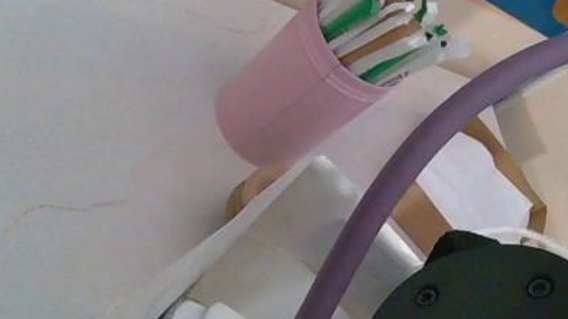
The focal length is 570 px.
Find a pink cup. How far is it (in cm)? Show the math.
Position in the image: (294, 95)
Edge pixels: (257, 54), (327, 138)
Apparent size = sqrt((327 - 257)**2 + (138 - 54)**2) = 109 px
Real size ~ 9.6 cm
Depth = focal length * real size / apparent size = 570 * 9.6 / 109 = 50.2 cm
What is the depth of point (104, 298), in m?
0.405
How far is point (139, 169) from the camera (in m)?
0.466
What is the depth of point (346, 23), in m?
0.420
